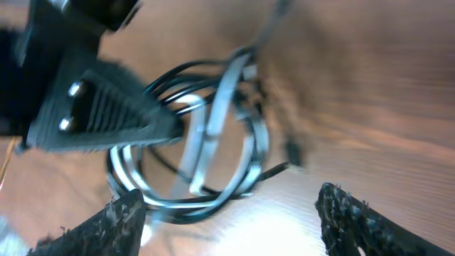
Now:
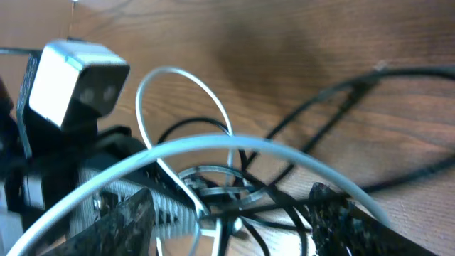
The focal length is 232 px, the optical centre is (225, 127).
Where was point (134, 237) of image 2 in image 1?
on the gripper
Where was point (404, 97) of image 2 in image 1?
[348, 103]
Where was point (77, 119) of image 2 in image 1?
moved
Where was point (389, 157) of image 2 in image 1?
[331, 151]
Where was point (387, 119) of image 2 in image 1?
[333, 120]
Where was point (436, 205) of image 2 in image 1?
[358, 190]
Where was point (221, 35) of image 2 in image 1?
[209, 32]
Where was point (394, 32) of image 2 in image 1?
[347, 51]
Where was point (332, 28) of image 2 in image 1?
[302, 40]
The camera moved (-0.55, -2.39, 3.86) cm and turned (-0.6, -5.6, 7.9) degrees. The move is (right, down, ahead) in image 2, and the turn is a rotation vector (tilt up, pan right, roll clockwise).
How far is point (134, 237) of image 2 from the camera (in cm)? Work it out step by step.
In image 1: it moves with the camera, so can't triangulate
Depth ≈ 7.8 cm
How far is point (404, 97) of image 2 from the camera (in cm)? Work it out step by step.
In image 1: (348, 103)
Lens distortion: small
Without the rotation = (348, 103) rotated by (0.6, 5.6, -7.9) degrees = (374, 80)
Shift in x = 374 - 404 = -30 px
Pixels from centre = 374 - 225 = 149 px
Depth = (focal length × move right - pixels from centre × move ahead) / shift = (232 × (-0.55) - 149 × 3.86) / (-30) = (-127.6 - 575.14) / (-30) = -702.74 / (-30) = 23.4 cm
